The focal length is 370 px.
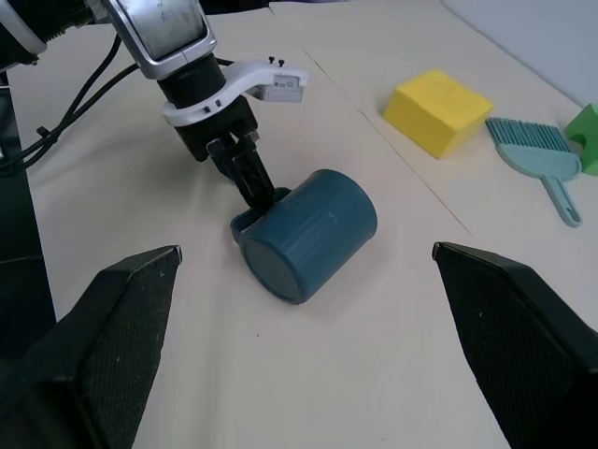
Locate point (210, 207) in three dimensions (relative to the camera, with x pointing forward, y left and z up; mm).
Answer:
(350, 78, 16)

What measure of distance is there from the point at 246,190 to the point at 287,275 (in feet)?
0.254

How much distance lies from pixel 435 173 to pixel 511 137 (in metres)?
0.148

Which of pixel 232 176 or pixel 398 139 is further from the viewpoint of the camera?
pixel 398 139

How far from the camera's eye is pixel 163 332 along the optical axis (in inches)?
3.52

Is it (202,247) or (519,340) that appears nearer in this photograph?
(519,340)

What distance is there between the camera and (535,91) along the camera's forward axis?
0.601m

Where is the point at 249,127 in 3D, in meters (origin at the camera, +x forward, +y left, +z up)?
(0.282, 0.034, 0.074)

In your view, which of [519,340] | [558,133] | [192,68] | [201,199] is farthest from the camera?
[558,133]

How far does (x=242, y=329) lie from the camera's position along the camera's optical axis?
288 mm

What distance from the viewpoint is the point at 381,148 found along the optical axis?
0.451 meters

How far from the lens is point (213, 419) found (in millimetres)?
249

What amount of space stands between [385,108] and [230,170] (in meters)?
0.298

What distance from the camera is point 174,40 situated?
226mm

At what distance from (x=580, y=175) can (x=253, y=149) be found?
17.97 inches

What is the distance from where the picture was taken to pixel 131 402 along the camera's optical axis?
0.069 m

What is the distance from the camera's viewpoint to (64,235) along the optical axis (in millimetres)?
313

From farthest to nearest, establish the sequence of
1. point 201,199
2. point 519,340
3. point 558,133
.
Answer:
point 558,133 → point 201,199 → point 519,340

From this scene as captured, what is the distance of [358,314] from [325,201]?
10.2cm

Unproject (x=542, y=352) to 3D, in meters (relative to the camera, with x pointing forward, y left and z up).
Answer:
(0.061, -0.042, -0.021)

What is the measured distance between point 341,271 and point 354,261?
0.017 meters

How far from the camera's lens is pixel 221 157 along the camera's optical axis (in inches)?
11.12
